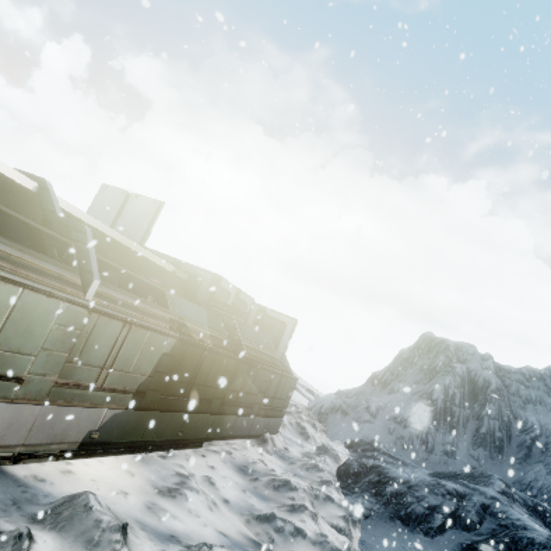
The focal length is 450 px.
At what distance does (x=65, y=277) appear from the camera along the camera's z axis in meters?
8.06

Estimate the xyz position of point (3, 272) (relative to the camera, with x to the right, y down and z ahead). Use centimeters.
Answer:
(-413, -7, 661)

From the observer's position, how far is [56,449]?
342 inches

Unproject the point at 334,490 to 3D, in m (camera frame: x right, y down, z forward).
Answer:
(2.05, 7.53, 17.26)

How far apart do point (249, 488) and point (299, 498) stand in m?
1.50

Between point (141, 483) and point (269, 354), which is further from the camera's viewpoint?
point (269, 354)

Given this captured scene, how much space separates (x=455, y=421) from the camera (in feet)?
109

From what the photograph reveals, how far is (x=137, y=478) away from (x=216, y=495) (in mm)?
2528

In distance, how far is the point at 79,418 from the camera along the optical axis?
29.4 ft

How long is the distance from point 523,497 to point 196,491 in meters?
20.9

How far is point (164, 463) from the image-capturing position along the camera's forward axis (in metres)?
11.6

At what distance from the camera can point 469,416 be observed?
1324 inches

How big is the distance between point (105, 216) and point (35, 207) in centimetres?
951

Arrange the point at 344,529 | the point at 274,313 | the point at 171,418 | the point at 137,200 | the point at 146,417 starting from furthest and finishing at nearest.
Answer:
1. the point at 274,313
2. the point at 137,200
3. the point at 344,529
4. the point at 171,418
5. the point at 146,417

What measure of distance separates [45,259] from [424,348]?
1445 inches

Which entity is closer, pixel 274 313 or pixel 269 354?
pixel 269 354

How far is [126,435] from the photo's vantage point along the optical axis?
10587 mm

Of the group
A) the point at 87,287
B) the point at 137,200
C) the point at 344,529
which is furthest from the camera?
the point at 137,200

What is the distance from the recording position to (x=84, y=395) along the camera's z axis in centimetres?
886

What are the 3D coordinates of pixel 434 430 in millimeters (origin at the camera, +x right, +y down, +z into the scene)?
(10740, 10312, 32902)

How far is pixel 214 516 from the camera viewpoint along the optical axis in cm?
1018

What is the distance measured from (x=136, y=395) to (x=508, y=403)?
32.9 meters
